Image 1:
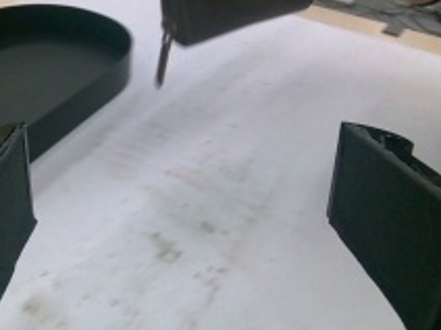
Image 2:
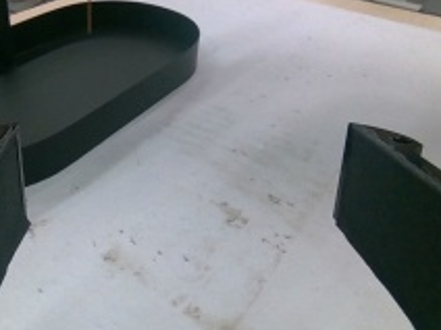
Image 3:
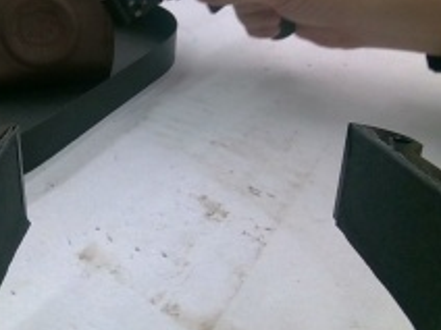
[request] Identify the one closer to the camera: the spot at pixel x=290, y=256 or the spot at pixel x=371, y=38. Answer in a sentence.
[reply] Comparing the spot at pixel x=290, y=256 and the spot at pixel x=371, y=38, the smaller distance from the camera belongs to the spot at pixel x=290, y=256.
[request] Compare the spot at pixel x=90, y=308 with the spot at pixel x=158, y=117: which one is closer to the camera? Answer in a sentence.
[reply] Comparing how far the spot at pixel x=90, y=308 and the spot at pixel x=158, y=117 are from the camera, the nearer is the spot at pixel x=90, y=308.
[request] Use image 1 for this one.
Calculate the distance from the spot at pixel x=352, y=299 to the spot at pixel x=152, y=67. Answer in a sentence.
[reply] Measured point to point, the spot at pixel x=352, y=299 and the spot at pixel x=152, y=67 are 26.0 cm apart.
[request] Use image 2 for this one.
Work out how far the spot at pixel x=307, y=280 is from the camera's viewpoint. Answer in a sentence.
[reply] The range from the camera to the spot at pixel x=307, y=280 is 23.9 cm.
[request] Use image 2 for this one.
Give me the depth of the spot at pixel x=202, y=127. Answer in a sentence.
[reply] The range from the camera to the spot at pixel x=202, y=127 is 33.8 cm.
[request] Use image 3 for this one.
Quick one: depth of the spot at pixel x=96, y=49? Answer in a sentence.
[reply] The camera's distance to the spot at pixel x=96, y=49 comes out to 32.7 cm.
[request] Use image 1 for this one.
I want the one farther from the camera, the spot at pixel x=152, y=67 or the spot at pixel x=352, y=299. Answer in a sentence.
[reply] Comparing how far the spot at pixel x=152, y=67 and the spot at pixel x=352, y=299 are from the camera, the farther is the spot at pixel x=152, y=67.
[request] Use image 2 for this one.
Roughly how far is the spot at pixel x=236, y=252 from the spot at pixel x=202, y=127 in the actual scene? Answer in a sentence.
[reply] Taking depth into account, the spot at pixel x=236, y=252 and the spot at pixel x=202, y=127 are 11.9 cm apart.
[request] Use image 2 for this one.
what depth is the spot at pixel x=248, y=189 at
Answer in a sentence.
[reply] The camera is separated from the spot at pixel x=248, y=189 by 28.9 cm.
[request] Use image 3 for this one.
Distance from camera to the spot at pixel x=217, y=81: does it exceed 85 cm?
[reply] No
